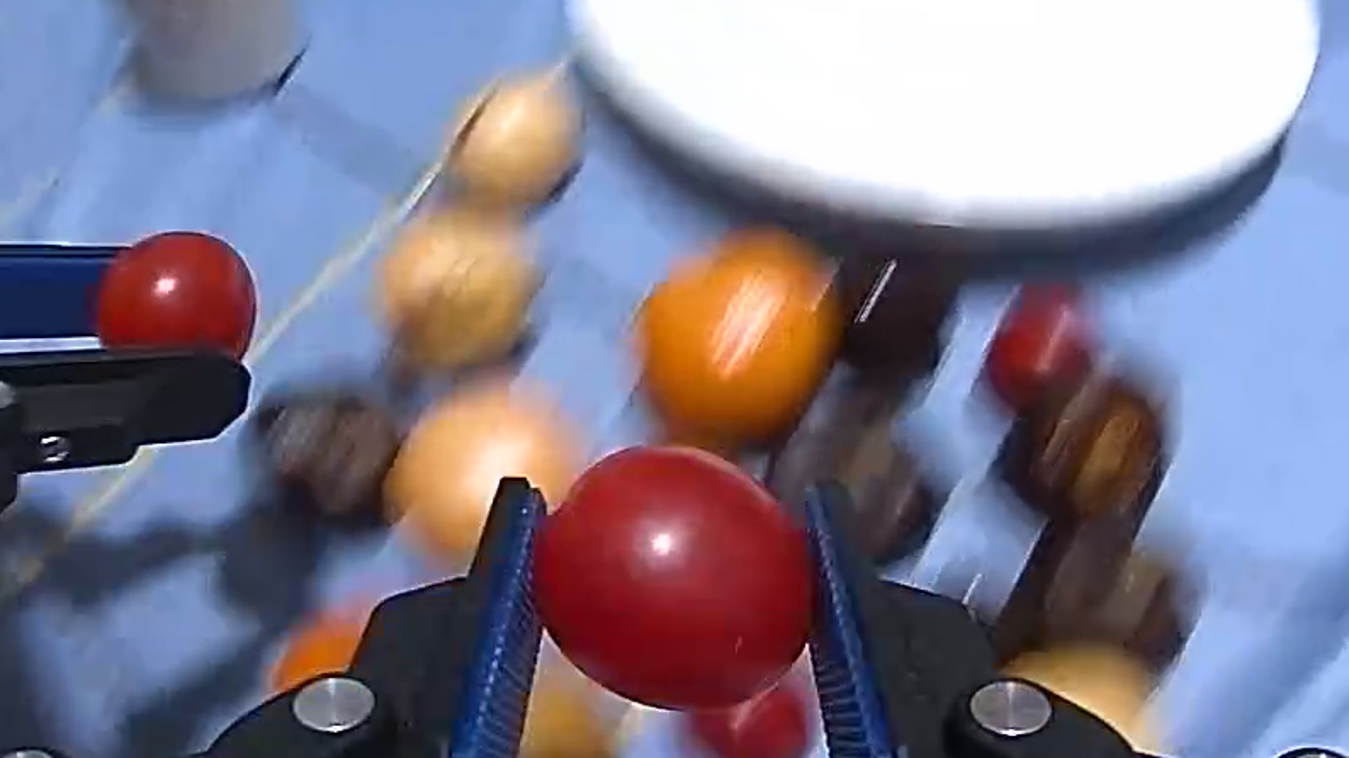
Is the white oval plate at 891,11 on the right-hand or left-hand side of the red cherry tomato at 673,571 in this picture? Format: JSON
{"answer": "right"}
The white oval plate at 891,11 is fixed. To meet it, should the red cherry tomato at 673,571 go farther from the camera or closer to the camera? Reply with one of those two words. Format: JSON
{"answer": "farther"}
Does the red cherry tomato at 673,571 span more than 1 cm in width? Format: JSON
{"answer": true}
If someone slid the orange-yellow tomato at 739,333 over to the white oval plate at 891,11, would it travel up or down in the frame? Format: JSON
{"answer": "up"}
